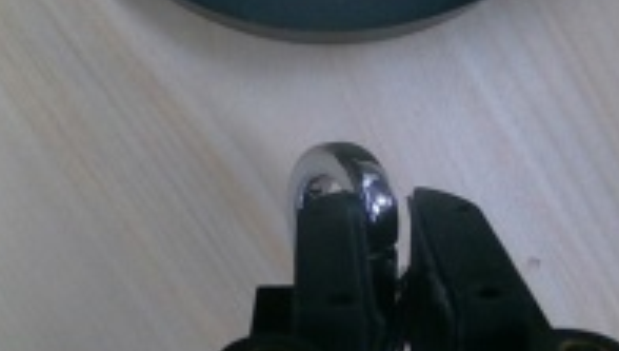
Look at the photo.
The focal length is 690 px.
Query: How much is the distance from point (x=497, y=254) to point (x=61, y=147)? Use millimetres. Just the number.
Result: 128
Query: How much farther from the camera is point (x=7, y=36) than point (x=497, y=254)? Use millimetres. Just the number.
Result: 89
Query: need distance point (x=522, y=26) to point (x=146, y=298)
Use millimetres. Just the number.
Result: 122
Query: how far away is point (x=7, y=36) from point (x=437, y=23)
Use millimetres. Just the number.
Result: 110
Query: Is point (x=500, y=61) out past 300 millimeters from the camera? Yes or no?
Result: no
